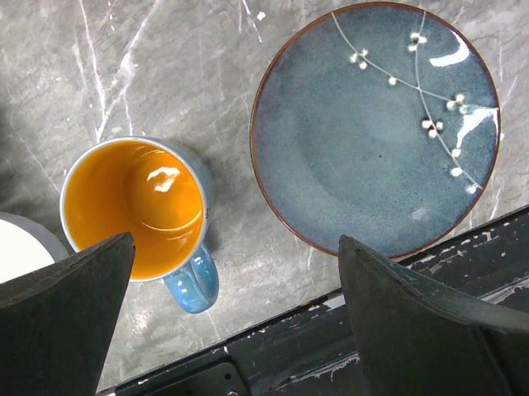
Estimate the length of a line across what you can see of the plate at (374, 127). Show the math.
Physical size: about 21.1 cm
Opposite edges: (250, 124), (499, 134)
Size in pixels = sqrt((499 - 250)^2 + (134 - 124)^2) = 249 px
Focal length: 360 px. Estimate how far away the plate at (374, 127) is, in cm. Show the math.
Depth = focal length * physical size / size in pixels = 360 * 21.1 / 249 = 30.5 cm
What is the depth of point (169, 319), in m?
0.34
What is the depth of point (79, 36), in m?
0.30
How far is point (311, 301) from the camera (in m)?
0.35
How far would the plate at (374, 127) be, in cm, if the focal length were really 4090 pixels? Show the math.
Depth = focal length * physical size / size in pixels = 4090 * 21.1 / 249 = 346.6 cm
